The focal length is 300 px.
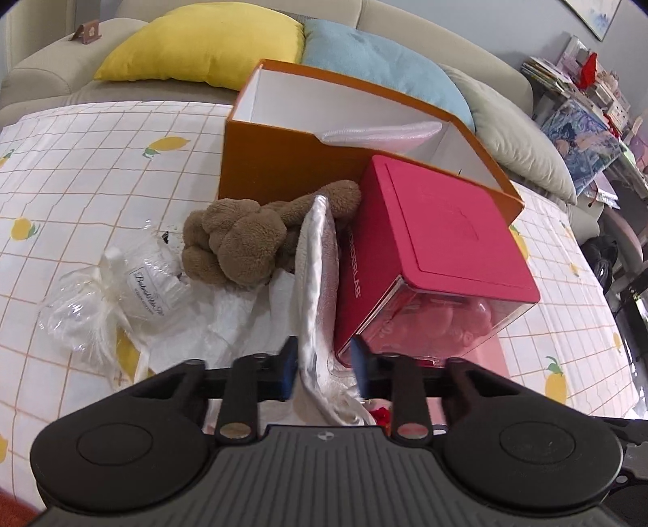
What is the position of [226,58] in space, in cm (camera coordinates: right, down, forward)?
(-17.3, -37.2, 41.1)

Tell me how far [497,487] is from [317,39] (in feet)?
2.35

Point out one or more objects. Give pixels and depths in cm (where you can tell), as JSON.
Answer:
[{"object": "brown plush toy", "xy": [239, 243], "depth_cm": 17.0}, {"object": "open orange box", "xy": [276, 162], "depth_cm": 21.3}, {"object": "clear plastic bag", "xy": [122, 292]}, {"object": "white cloth drawstring pouch", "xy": [318, 260]}]

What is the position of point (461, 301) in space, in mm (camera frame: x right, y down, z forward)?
(86, 19, 176)

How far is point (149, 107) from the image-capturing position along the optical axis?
1.245 feet

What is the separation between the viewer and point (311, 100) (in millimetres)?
361

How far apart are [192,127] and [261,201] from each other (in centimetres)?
23.6

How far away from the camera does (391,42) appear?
59.5 centimetres

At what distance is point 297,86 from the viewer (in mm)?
343

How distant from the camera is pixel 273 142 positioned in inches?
7.86

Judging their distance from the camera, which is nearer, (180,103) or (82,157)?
(82,157)

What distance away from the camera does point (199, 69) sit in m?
0.42

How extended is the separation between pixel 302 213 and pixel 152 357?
0.465 ft

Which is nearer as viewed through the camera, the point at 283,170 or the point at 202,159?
the point at 283,170

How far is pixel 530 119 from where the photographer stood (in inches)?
29.27

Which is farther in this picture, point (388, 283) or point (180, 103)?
point (180, 103)

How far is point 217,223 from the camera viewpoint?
170 millimetres

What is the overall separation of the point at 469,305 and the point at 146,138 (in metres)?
0.42
